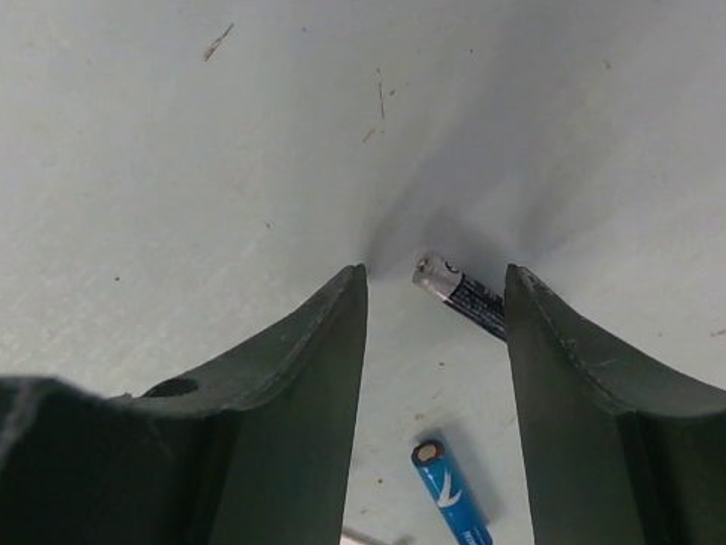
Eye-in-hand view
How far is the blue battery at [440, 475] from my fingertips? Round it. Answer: 6 cm.
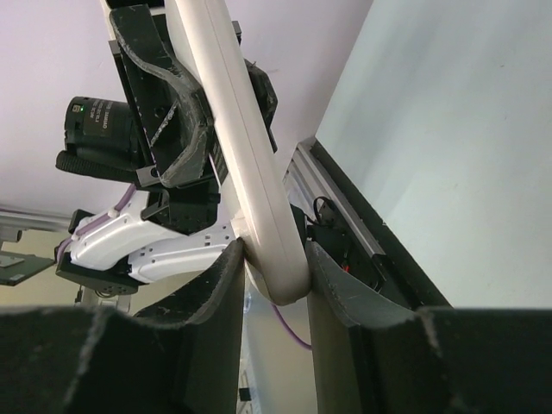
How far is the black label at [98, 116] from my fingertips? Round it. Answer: 19 cm.
